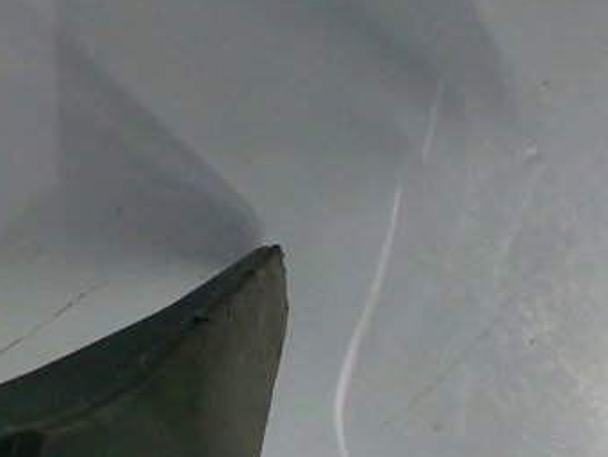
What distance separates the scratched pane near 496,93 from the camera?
5.9 inches
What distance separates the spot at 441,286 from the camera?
6.7 inches
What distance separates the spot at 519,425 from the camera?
7.8 inches
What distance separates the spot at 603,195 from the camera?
6.6 inches
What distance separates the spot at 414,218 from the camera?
6.3 inches
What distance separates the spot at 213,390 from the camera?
4.4 inches
